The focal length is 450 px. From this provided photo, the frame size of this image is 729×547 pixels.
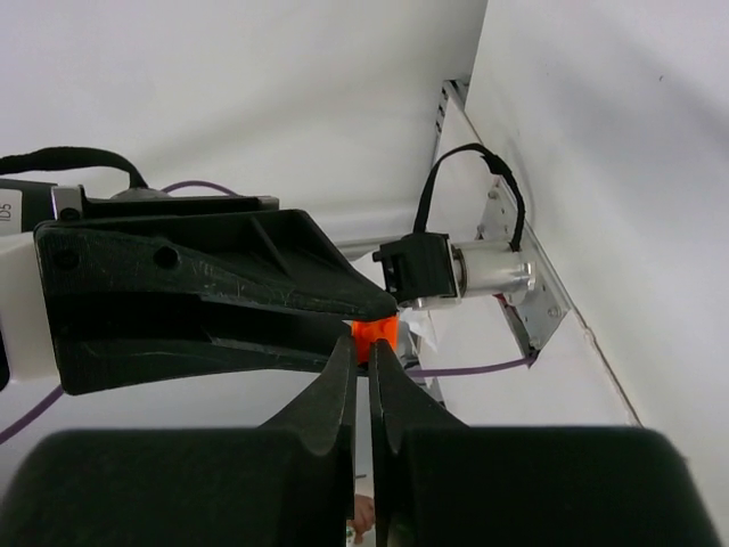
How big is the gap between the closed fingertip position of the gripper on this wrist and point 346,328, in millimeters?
21

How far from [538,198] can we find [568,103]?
4.16 inches

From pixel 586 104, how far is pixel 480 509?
43.5 cm

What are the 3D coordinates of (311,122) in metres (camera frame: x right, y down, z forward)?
(-0.101, -0.258, 0.736)

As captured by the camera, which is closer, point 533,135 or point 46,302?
point 46,302

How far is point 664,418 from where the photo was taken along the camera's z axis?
341 mm

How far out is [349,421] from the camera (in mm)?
80

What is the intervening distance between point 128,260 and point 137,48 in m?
0.587

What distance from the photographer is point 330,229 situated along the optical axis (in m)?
0.947

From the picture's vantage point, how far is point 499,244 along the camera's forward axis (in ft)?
1.684

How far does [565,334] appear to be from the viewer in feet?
1.491

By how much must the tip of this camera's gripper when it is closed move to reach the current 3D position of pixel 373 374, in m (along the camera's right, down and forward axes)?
(0.003, 0.001, -0.041)

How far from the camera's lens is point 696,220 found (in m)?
0.293

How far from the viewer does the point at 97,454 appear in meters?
0.032

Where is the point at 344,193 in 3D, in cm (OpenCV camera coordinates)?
(-5.5, -16.7, 87.3)

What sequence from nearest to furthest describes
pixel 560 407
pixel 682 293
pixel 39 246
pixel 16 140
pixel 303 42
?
pixel 39 246 < pixel 682 293 < pixel 560 407 < pixel 303 42 < pixel 16 140

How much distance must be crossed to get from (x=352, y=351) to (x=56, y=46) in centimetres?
69.6

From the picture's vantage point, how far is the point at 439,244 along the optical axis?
48.3 cm

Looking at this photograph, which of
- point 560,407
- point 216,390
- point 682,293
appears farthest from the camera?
point 216,390

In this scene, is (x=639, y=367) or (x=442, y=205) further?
(x=442, y=205)

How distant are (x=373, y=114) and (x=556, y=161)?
0.384 meters

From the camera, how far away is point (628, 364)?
375mm

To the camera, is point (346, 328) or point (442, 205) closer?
point (346, 328)

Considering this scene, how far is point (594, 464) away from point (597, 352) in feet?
1.392

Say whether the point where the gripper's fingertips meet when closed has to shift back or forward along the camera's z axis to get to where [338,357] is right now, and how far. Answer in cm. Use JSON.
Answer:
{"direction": "back", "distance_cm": 3.0}

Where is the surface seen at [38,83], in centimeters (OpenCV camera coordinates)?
(-46.6, -27.2, 61.8)

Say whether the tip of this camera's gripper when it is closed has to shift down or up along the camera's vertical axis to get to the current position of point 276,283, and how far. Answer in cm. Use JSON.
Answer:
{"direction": "up", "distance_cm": 2.0}
